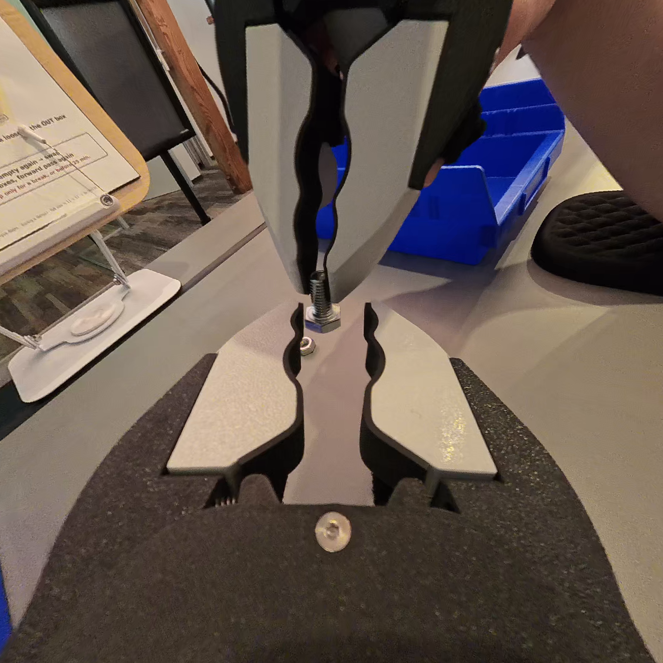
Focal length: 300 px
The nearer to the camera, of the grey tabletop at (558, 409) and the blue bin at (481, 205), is the grey tabletop.
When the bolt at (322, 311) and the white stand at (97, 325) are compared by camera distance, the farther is the white stand.
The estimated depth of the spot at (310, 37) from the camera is one hundred three millimetres.
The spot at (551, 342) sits two hundred eighteen millimetres from the camera.
